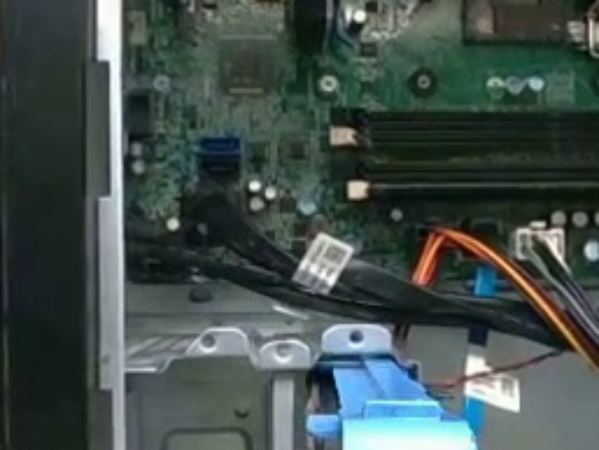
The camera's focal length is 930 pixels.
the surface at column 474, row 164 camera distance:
361 millimetres
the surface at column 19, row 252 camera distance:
209 millimetres
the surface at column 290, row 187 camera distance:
368 millimetres
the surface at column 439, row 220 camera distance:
362 millimetres
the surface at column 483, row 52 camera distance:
376 millimetres
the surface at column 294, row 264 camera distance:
303 millimetres
